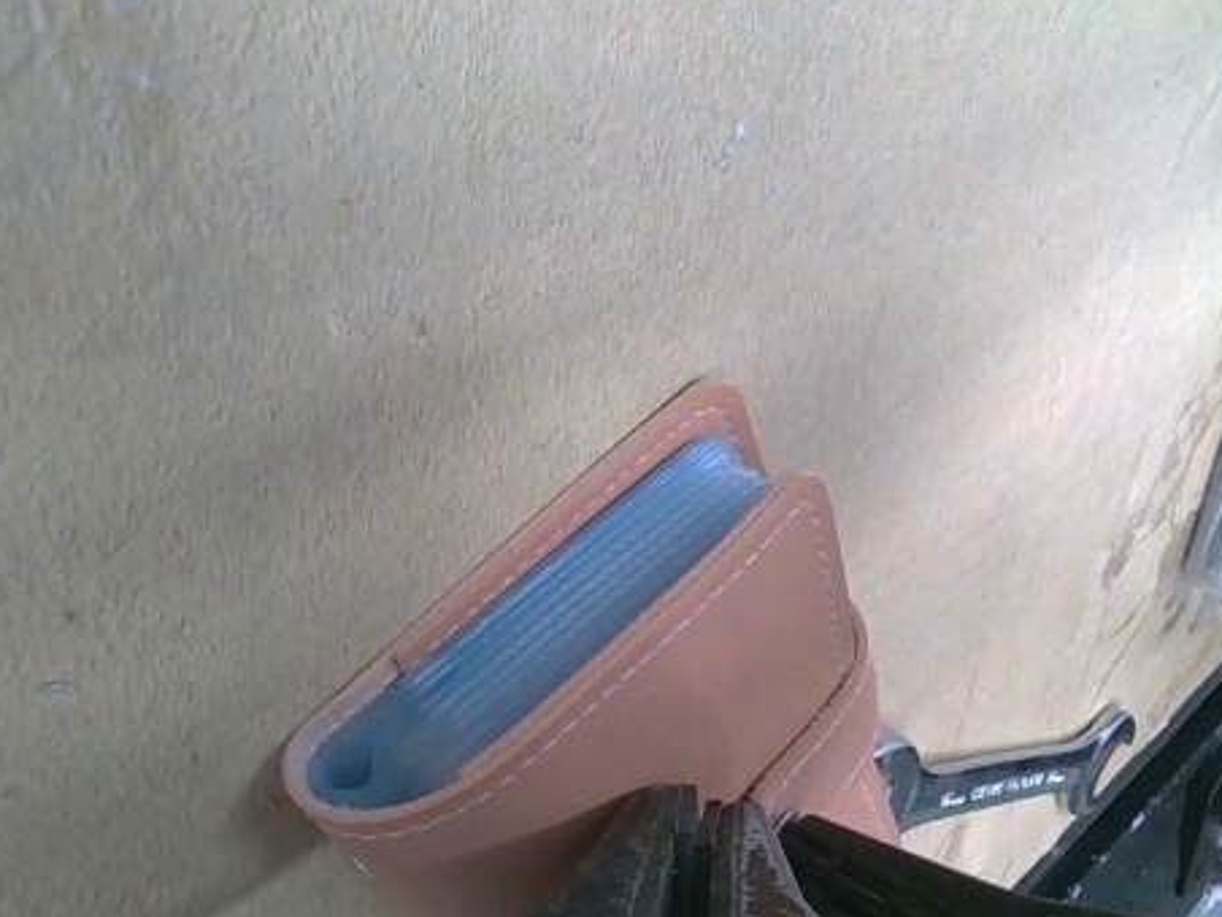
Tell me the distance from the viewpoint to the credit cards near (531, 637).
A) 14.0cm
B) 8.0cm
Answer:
A
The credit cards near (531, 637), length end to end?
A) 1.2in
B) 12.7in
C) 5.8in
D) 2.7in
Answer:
D
